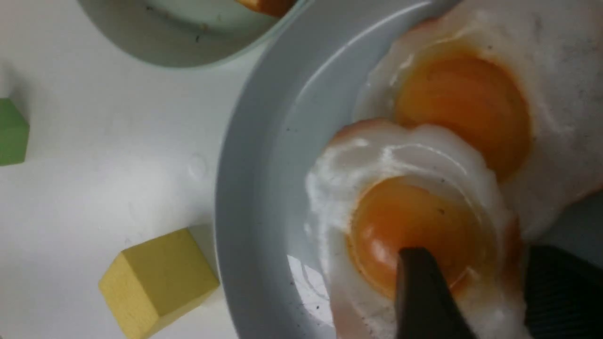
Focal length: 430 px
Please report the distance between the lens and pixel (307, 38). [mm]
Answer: Approximately 142 millimetres
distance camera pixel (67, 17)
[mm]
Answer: Approximately 242 millimetres
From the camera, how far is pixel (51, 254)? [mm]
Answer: Approximately 311 millimetres
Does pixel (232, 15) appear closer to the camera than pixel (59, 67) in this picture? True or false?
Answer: True
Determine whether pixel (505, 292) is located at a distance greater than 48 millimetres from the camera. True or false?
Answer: True
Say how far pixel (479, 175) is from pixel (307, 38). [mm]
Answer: Approximately 72 millimetres
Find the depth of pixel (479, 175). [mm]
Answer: Approximately 108 millimetres
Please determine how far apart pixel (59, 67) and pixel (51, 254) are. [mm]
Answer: Approximately 138 millimetres
